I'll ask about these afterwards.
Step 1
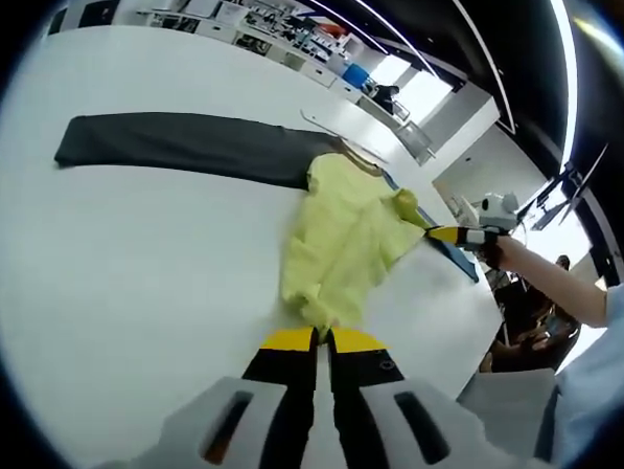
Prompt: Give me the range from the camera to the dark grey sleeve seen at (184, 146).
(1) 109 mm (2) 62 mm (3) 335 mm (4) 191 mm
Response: (4) 191 mm

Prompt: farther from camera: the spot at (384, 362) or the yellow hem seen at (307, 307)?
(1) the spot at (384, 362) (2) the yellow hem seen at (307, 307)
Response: (2) the yellow hem seen at (307, 307)

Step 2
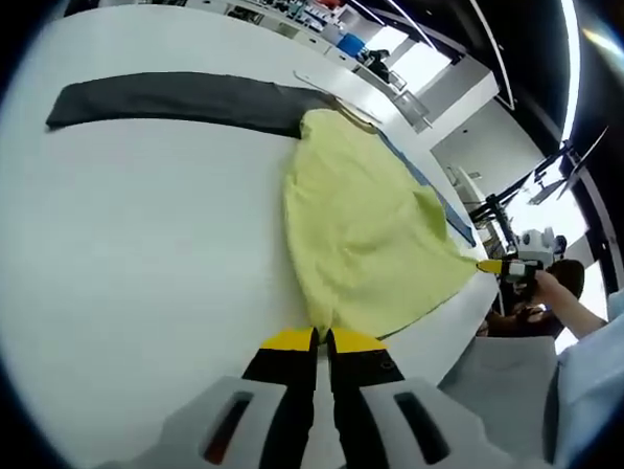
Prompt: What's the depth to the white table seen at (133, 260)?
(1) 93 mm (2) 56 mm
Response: (1) 93 mm

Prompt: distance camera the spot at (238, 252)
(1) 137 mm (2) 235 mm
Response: (1) 137 mm

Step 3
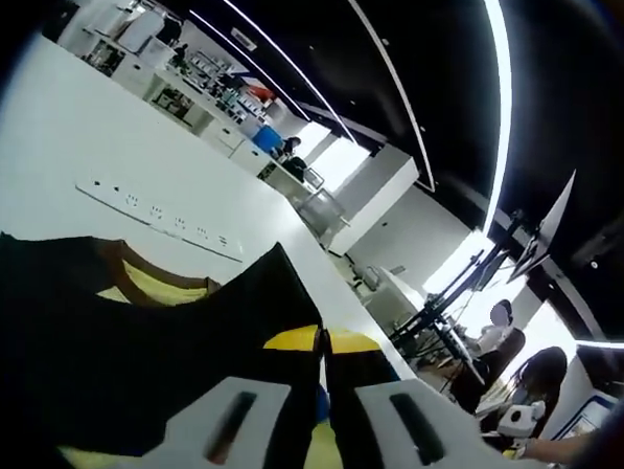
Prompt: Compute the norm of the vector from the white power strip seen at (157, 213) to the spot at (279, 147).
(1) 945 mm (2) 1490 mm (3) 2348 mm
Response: (3) 2348 mm

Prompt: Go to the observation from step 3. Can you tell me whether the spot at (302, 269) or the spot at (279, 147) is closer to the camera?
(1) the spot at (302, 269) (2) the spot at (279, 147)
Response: (1) the spot at (302, 269)

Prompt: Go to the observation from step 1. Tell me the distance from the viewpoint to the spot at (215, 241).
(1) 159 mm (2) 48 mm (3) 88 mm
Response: (1) 159 mm

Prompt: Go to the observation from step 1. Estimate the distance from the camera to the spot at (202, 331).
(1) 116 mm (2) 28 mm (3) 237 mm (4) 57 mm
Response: (1) 116 mm

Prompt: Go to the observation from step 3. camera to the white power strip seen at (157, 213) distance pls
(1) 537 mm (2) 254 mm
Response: (2) 254 mm

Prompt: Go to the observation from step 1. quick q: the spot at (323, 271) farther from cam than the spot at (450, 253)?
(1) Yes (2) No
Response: (2) No

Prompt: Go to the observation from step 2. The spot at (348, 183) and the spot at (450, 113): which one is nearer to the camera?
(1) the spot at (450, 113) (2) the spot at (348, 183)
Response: (2) the spot at (348, 183)

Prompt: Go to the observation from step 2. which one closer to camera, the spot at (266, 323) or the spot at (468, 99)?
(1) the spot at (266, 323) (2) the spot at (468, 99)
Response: (1) the spot at (266, 323)

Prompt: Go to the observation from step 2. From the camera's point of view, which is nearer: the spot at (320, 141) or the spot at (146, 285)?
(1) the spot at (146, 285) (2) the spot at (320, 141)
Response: (1) the spot at (146, 285)

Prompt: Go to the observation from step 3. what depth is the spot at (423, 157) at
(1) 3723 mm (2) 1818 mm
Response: (1) 3723 mm

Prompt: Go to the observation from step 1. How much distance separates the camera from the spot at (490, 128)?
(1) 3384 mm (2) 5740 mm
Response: (1) 3384 mm

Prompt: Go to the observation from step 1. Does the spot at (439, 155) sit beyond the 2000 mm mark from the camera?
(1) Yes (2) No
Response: (1) Yes

